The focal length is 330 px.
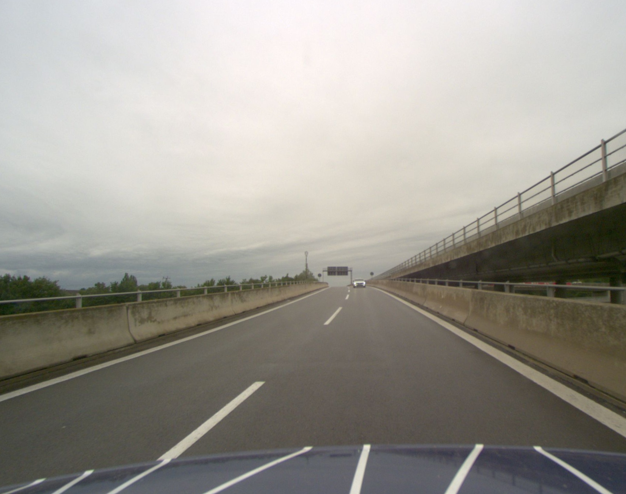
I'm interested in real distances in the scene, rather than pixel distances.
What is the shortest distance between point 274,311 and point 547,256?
14.2m

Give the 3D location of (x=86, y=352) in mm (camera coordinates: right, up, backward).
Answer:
(-4622, -2256, -7686)

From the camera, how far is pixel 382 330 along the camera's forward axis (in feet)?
31.6

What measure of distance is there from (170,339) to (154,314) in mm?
904

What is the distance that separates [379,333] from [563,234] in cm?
800

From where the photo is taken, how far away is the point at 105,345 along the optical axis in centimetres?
817

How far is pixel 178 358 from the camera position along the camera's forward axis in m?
7.74

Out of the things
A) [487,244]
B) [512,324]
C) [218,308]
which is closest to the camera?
[512,324]

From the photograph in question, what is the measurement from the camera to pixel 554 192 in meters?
9.76

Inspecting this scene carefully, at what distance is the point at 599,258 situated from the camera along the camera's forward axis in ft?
32.4

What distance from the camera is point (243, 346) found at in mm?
8602

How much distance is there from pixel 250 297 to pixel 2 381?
11196 millimetres

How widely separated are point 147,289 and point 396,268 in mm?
55820

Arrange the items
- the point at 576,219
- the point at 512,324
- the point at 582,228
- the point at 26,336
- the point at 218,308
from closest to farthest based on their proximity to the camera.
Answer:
the point at 512,324 < the point at 26,336 < the point at 576,219 < the point at 582,228 < the point at 218,308

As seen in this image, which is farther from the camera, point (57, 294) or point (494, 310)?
point (57, 294)

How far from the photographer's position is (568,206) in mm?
8752

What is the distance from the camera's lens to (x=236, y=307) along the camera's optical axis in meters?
15.3

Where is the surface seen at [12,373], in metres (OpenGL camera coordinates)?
(-4.90, -2.16, -6.30)

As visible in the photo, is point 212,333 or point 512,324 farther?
point 212,333

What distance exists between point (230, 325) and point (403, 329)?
21.8 feet

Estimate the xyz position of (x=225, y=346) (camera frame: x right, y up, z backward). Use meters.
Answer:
(-2.13, -2.57, -8.76)

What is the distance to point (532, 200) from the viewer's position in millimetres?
11154

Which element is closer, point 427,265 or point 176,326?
point 176,326
